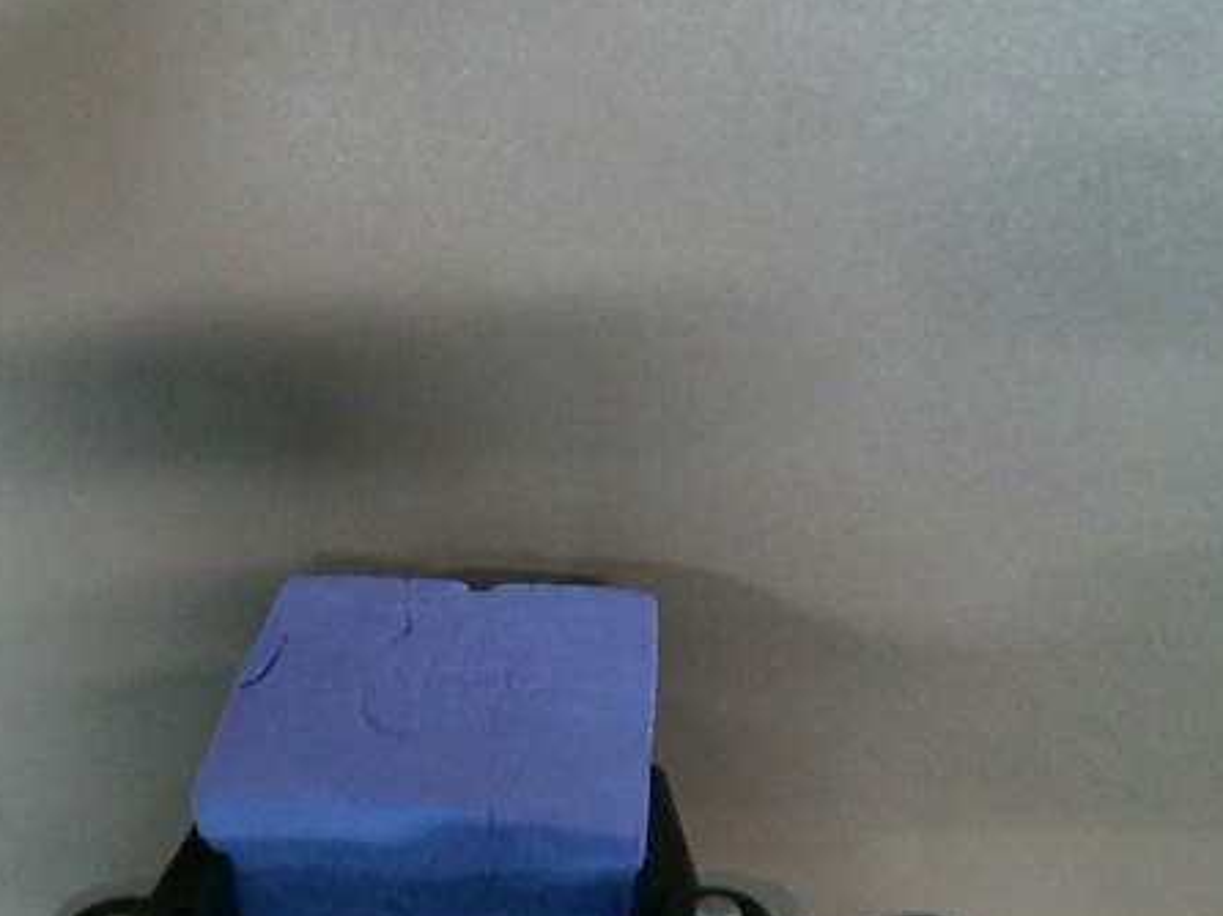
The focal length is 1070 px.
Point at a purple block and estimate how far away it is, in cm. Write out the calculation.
Location: (426, 780)
Edges: (200, 826), (643, 844)
Size in the image = √((643 - 200)² + (844 - 826)²) = 443 px
Real size ≈ 5.4 cm
Distance = focal length · real size / size in the image = 1070 · 5.4 / 443 = 13.0 cm
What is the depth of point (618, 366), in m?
0.18
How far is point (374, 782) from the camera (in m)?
0.13
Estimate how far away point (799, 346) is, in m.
0.18
